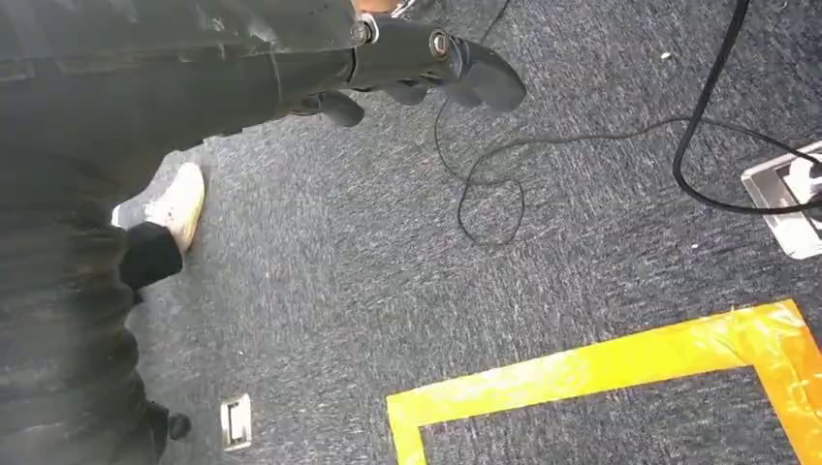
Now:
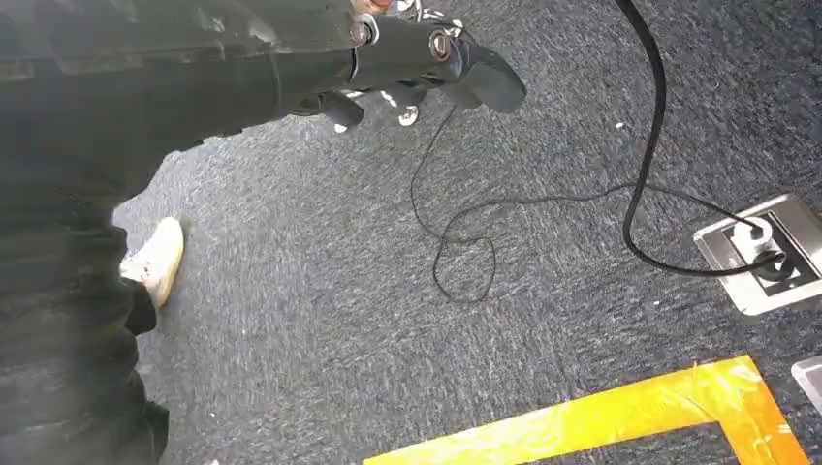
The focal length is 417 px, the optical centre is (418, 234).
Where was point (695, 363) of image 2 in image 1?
[732, 308]
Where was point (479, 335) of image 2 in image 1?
[504, 278]
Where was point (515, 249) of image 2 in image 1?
[544, 191]
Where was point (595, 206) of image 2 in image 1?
[633, 145]
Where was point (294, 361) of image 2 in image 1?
[317, 303]
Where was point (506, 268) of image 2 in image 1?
[534, 211]
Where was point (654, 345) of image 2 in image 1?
[690, 289]
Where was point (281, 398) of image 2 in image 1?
[306, 338]
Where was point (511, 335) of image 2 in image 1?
[537, 278]
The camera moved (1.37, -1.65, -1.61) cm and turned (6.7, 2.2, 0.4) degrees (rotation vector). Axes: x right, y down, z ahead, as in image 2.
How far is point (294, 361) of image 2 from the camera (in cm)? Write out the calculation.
In image 1: (317, 303)
Lens distortion: small
Corrected for the turn = (317, 303) rotated by (-6.7, -2.2, -0.4) degrees = (298, 356)
Shift in y = 356 - 361 = -5 px, too small to triangulate
Depth by eye ≈ 88.0 cm
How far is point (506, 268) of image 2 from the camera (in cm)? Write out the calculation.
In image 1: (534, 211)
Lens distortion: small
Corrected for the turn = (534, 211) rotated by (-6.7, -2.2, -0.4) degrees = (517, 259)
Shift in x = 517 - 506 = 11 px
Pixels from centre = 517 - 418 = 99 px
Depth = (focal length × move right - pixels from centre × move ahead) / shift = (417 × 1.37 - 99 × (-1.61)) / 11 = (571.29 - (-159.39)) / 11 = 730.68 / 11 = 66.4 cm
